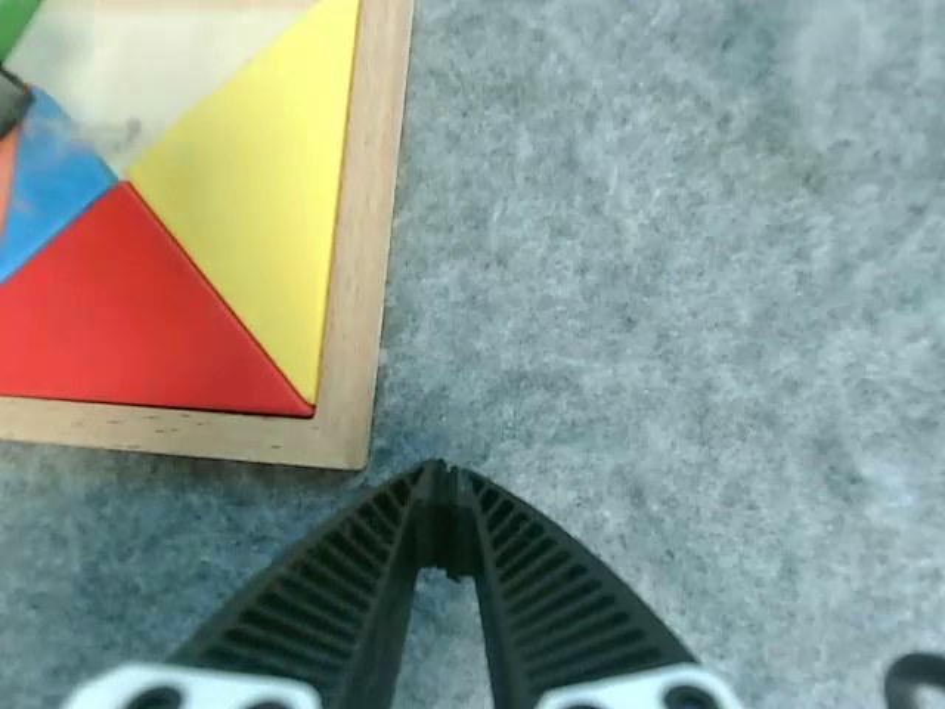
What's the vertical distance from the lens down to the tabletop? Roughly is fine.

About 0.14 m.

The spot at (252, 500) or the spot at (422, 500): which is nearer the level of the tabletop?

The spot at (252, 500).

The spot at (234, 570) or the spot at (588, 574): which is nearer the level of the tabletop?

The spot at (234, 570).

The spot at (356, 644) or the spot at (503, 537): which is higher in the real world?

The spot at (356, 644).

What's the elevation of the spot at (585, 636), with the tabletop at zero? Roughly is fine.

About 0.05 m.

